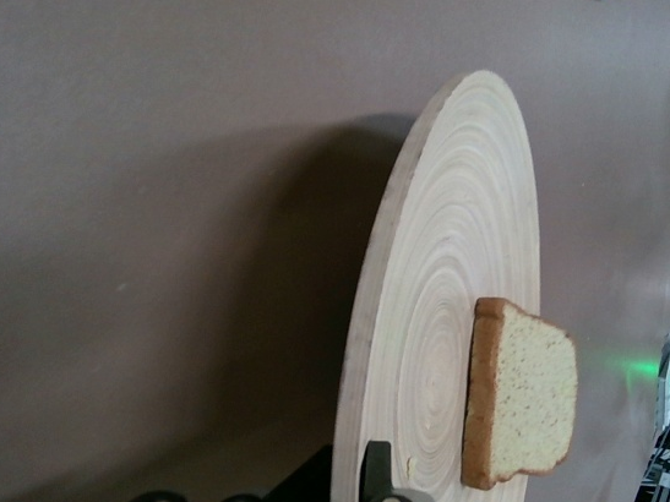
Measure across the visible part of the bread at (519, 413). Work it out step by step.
Actual span ≈ 9.1 cm
Endpoints: (514, 477), (528, 313)
Span in pixels = √((528 - 514)² + (477 - 313)²) = 165 px
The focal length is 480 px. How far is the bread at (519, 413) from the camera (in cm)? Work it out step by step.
Distance from the camera = focal length × actual span / span in pixels = 480 × 9.1 / 165 = 26.5 cm
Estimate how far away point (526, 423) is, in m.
0.265
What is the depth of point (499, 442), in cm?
24.9
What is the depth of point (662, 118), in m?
0.784
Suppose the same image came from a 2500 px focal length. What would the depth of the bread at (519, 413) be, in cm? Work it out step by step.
Distance from the camera = focal length × actual span / span in pixels = 2500 × 9.1 / 165 = 137.9 cm
